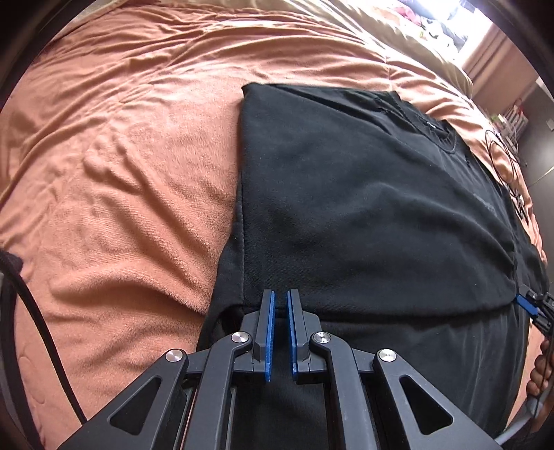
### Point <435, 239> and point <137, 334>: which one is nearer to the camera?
point <137, 334>

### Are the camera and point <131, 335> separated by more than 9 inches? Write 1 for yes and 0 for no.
0

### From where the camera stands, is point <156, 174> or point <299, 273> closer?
point <299, 273>

